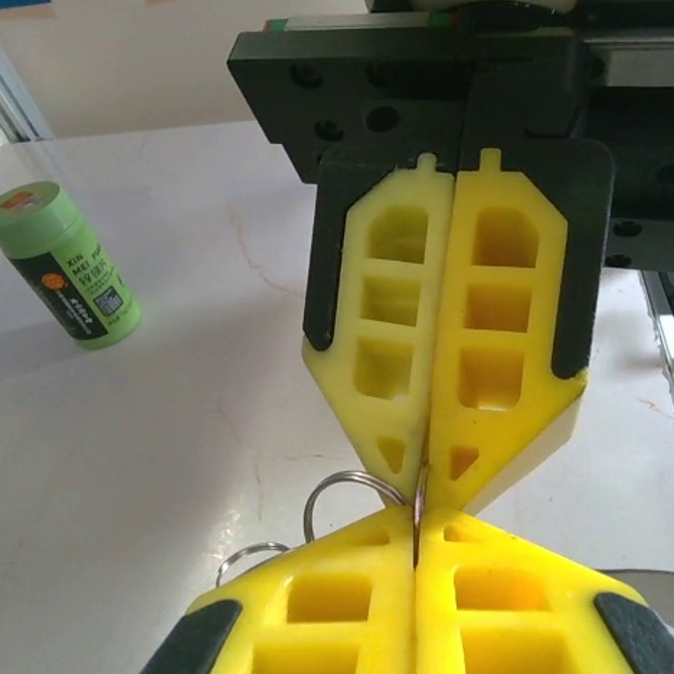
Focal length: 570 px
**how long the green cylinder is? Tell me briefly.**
Based on the photo, the length of the green cylinder is estimated at 11.4cm.

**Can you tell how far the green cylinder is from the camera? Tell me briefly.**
The distance between the lens and the green cylinder is 33.7cm.

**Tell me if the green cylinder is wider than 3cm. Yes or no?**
yes

